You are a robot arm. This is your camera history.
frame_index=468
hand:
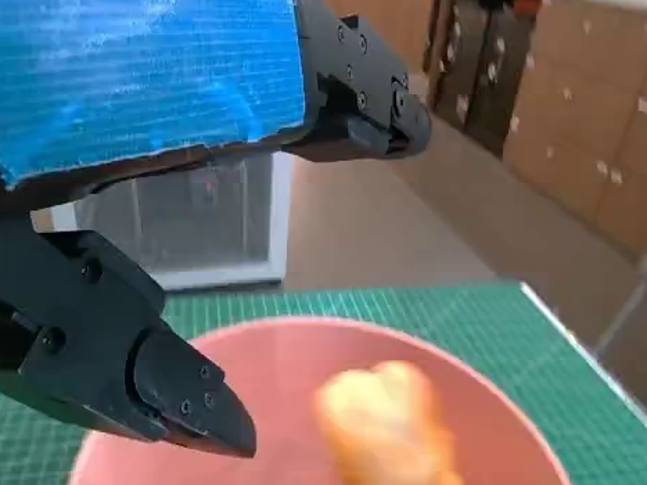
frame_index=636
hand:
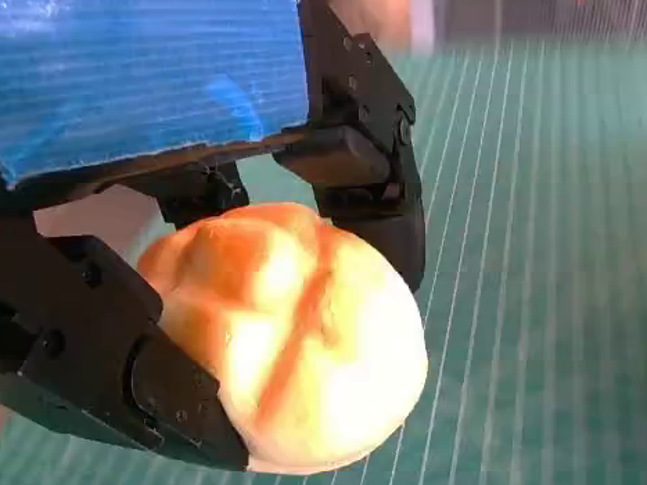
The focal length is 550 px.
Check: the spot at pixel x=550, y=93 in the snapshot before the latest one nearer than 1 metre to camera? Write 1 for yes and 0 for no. 0
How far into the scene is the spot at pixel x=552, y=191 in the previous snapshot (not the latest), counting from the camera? About 2.3 metres.
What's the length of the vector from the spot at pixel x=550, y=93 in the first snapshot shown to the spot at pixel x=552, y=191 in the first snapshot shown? About 0.4 metres, straight-line.
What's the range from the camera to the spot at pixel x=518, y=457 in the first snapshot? I'd estimate 0.2 metres.
